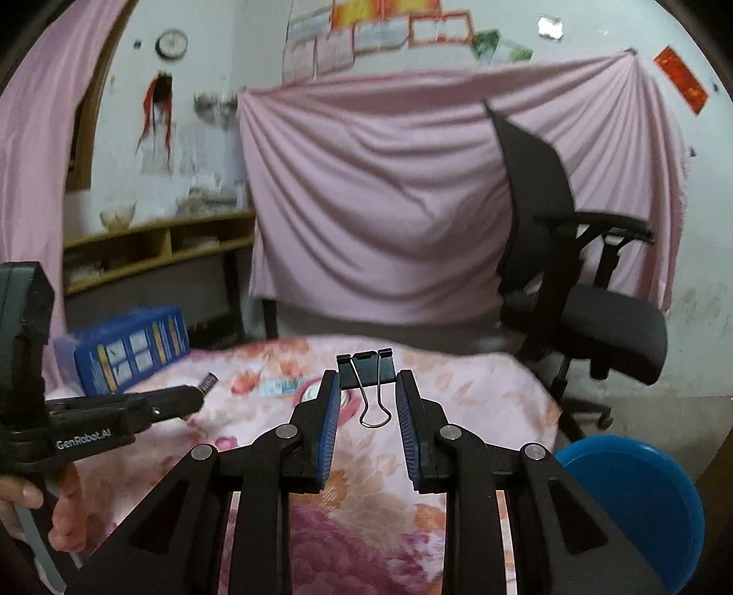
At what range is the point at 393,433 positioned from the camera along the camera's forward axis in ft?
0.73

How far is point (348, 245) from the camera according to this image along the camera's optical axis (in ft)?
3.53

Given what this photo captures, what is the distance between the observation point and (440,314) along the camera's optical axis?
3.350ft

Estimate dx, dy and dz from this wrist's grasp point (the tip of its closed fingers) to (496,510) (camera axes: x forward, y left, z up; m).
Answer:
(-0.084, -0.029, -0.010)

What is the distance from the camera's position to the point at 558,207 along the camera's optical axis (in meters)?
0.60

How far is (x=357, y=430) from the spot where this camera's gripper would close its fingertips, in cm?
12.6

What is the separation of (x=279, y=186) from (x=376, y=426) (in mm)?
1129

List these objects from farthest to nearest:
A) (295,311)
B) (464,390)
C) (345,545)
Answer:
(295,311) → (464,390) → (345,545)

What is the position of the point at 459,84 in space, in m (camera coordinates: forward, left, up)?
(0.721, -0.338, 0.775)

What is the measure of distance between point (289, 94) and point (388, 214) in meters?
0.76

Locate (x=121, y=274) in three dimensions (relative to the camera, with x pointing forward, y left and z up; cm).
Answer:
(64.2, 76.2, 9.7)

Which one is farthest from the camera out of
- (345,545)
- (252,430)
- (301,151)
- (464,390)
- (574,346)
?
(301,151)

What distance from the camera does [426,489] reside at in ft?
0.21

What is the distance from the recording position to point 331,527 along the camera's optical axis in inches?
5.15

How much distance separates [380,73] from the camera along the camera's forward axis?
81.9 centimetres

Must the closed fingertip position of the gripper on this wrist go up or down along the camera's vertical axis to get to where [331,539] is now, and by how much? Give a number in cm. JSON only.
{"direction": "down", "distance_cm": 10.0}

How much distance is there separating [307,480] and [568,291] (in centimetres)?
49.7

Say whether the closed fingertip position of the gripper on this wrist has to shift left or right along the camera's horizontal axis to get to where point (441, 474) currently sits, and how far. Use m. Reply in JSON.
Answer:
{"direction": "right", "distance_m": 0.020}

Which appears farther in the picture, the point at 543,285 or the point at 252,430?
the point at 543,285

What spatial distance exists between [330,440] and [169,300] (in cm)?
141.8

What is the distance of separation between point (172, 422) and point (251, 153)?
4.089 ft

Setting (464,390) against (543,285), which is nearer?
(464,390)

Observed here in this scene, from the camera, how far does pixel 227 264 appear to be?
1451 mm

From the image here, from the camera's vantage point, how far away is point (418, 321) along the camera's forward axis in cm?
105.9

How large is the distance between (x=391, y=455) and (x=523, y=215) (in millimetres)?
518

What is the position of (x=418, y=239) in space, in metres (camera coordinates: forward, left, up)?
(0.971, -0.197, 0.235)

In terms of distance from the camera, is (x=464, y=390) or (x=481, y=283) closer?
(x=464, y=390)
